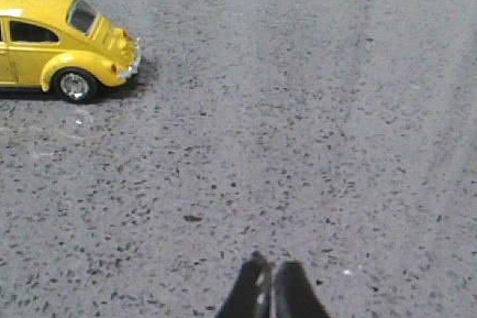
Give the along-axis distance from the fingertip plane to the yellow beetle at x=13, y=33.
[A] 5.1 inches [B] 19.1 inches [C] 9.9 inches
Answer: A
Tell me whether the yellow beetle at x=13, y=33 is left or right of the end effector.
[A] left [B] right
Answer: A
